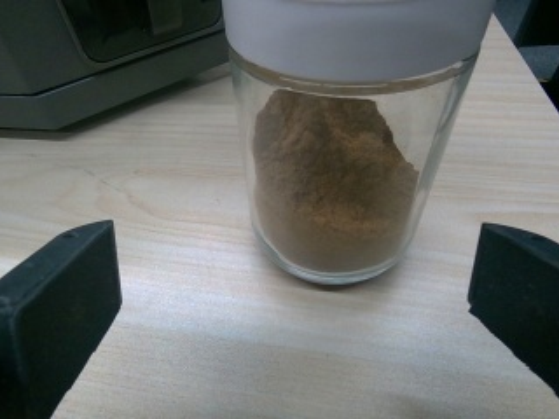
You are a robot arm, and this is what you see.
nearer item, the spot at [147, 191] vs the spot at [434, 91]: The spot at [434, 91].
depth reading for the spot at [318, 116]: 9.8 cm.
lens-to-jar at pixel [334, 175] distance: 11.0 cm.
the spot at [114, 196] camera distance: 19.7 cm.
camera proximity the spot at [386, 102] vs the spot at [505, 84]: The spot at [386, 102].
